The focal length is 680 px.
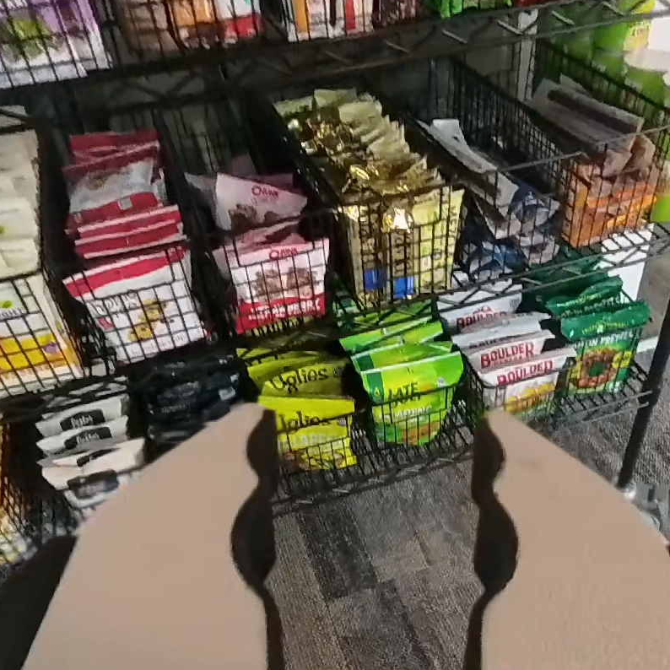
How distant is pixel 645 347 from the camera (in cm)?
187.9

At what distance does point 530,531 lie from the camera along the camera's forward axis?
3.50 inches

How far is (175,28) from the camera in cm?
71.8

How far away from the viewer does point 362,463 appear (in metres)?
1.097

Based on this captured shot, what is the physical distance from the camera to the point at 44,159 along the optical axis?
0.999 m
